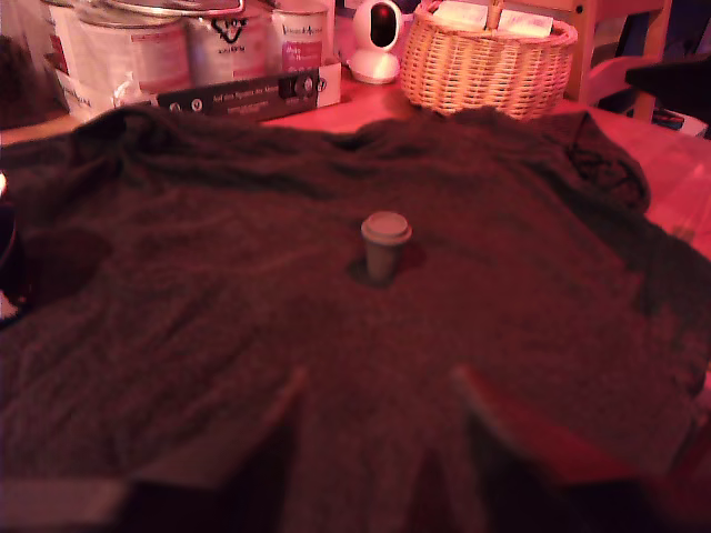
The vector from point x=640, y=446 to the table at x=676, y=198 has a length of 37.0 cm.
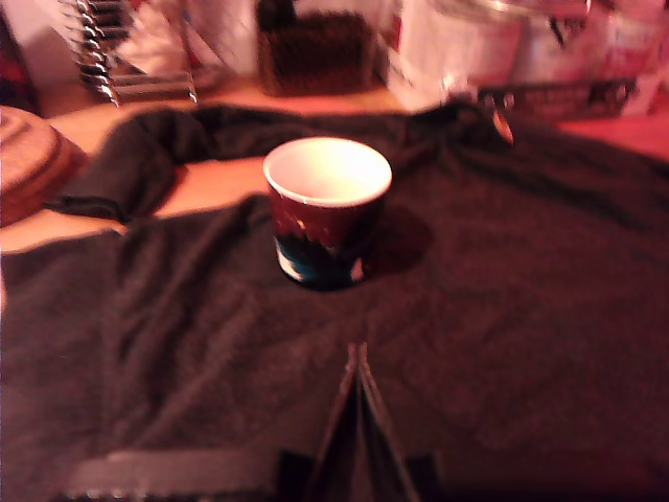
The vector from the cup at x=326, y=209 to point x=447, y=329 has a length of 11.2 cm.
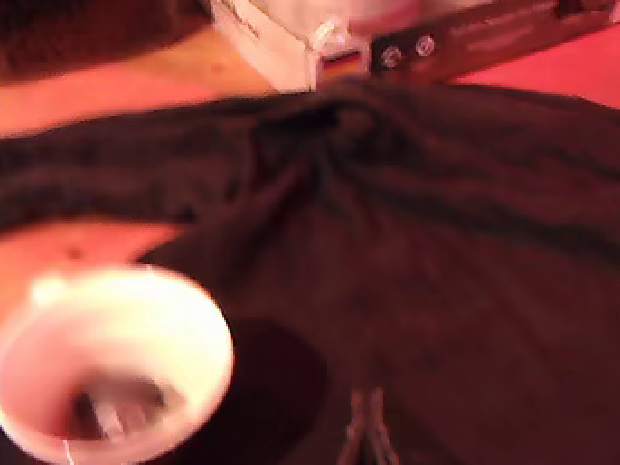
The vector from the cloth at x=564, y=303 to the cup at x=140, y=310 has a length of 21.6 cm.
